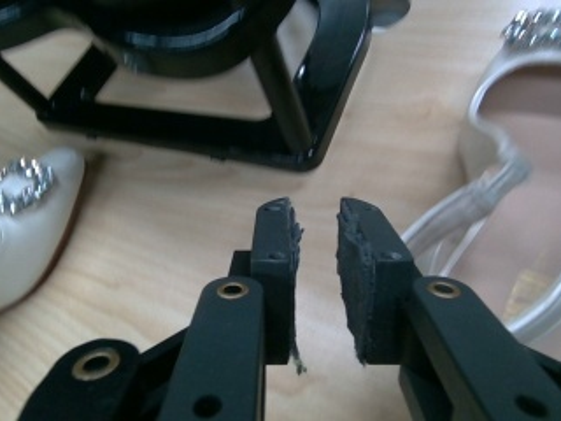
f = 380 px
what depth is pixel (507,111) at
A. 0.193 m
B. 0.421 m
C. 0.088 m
A
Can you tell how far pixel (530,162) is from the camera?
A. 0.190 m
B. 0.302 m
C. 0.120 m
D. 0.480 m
A
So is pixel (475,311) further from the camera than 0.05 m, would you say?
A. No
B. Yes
B
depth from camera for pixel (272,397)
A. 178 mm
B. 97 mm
A
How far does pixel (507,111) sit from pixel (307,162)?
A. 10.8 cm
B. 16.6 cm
A
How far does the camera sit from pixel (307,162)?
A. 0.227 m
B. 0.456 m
A
